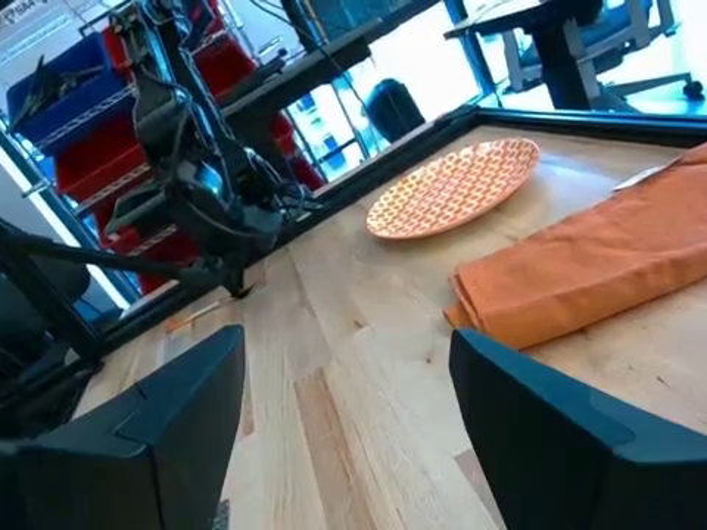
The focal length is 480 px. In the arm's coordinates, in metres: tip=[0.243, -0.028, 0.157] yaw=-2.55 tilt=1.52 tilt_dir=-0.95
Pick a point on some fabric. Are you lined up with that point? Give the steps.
Fabric: at (632, 249)
Going straight down, the gripper lands: below the picture
Error right in the picture ≈ 0.158 m
Error up in the picture ≈ 0.213 m
Picture right, in the arm's axes = (cos(yaw), sin(yaw)) = (cos(-2.55), sin(-2.55)) = (-0.830, -0.558)
Picture up, in the arm's axes = (-sin(yaw), cos(yaw)) = (0.558, -0.830)
Move = error right × picture right + error up × picture up = 0.158 × (-0.830, -0.558) + 0.213 × (0.558, -0.830) = (-0.012, -0.265) m
Goal = tip + move = (0.243, -0.028) + (-0.012, -0.265) = (0.231, -0.293) m
Distance to move = √((-0.012)² + (-0.265)²) = 0.265 m
Lined up (within 0.02 m)? 0.265 ≥ 0.02, so no
